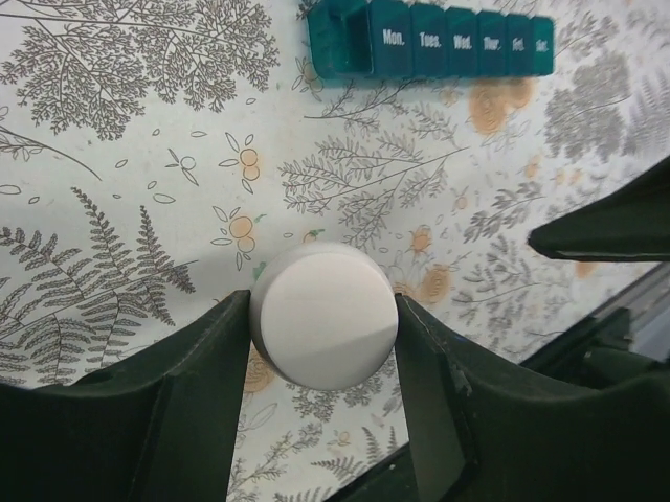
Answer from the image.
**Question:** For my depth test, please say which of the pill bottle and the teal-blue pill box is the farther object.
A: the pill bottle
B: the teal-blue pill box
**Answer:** B

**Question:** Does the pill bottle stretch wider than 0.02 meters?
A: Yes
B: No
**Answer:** A

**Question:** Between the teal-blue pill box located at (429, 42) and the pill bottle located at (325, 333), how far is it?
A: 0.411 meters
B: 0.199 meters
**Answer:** B

